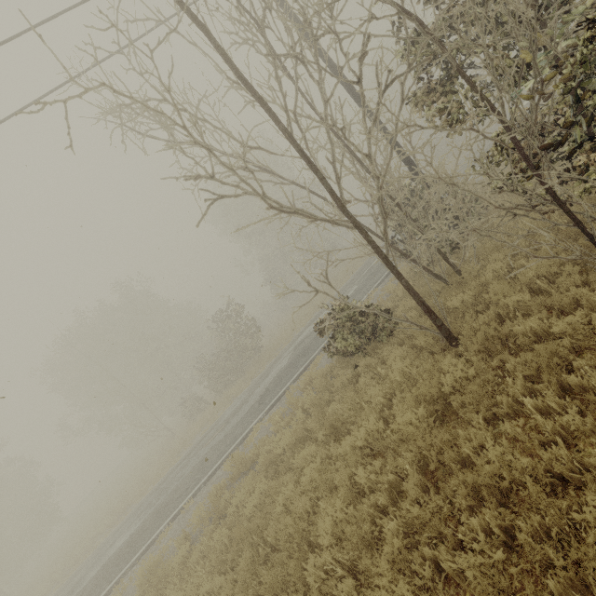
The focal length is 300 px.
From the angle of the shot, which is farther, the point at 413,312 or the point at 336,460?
the point at 413,312

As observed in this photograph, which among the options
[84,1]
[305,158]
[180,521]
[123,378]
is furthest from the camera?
[123,378]

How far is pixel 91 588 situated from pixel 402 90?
1795 centimetres

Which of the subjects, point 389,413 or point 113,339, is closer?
point 389,413

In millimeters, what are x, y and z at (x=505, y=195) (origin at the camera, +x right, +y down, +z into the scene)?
(7643, -3796, 10992)

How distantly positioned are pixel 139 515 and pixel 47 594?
9393 millimetres

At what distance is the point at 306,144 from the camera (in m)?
5.90

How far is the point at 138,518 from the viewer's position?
13.6 m

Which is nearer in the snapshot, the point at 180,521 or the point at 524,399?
the point at 524,399

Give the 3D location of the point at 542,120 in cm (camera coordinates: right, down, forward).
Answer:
(352, -256, 430)

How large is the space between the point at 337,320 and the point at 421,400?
3.69m

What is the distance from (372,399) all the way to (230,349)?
17992mm

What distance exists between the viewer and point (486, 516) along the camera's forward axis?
10.7ft

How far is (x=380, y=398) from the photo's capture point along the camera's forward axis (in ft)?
21.6

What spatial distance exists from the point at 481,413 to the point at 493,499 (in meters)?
1.33

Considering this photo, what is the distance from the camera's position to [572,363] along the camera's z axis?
4273 mm

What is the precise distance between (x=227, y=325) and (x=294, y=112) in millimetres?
18971

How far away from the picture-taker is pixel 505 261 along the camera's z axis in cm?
713

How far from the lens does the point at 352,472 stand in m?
5.64

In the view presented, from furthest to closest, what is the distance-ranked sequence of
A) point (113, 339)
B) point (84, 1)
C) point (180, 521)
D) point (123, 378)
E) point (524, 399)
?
point (123, 378) → point (113, 339) → point (180, 521) → point (84, 1) → point (524, 399)

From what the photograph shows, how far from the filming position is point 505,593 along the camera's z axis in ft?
9.25

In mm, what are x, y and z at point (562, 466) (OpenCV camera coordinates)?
(2774, 1766, 3131)
